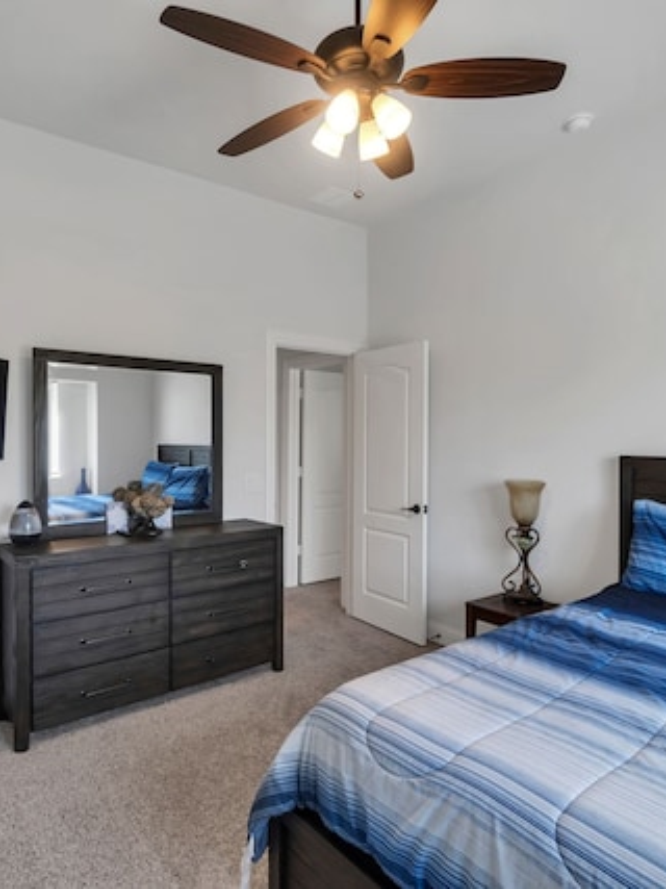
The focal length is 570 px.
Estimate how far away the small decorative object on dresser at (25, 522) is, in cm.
285.4
